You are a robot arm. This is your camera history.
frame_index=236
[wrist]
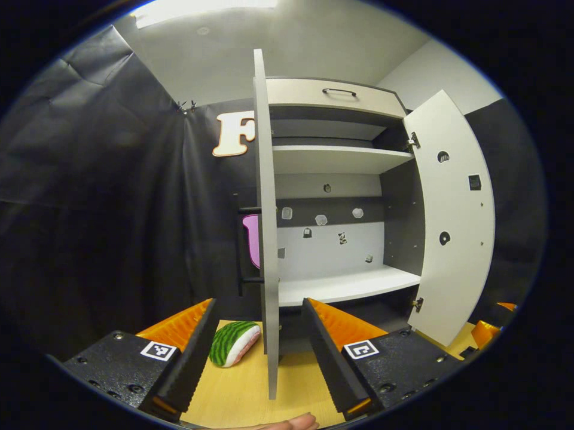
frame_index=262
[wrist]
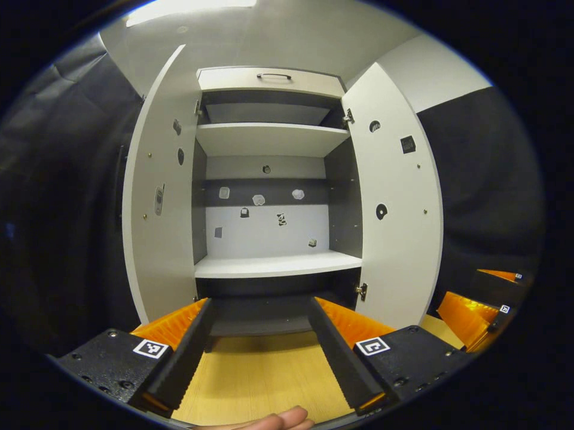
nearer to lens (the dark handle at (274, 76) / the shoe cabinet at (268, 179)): dark handle
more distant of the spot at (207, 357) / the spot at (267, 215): spot at (267, 215)
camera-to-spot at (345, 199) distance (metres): 0.64
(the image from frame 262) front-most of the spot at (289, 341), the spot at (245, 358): spot at (245, 358)
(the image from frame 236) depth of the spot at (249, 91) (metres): 0.85
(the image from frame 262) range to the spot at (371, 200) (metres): 0.47
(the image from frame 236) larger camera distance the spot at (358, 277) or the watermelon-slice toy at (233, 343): spot at (358, 277)
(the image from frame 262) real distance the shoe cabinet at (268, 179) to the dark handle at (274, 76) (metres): 0.45
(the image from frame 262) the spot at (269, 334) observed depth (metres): 0.44
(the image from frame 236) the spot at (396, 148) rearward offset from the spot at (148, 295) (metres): 0.12
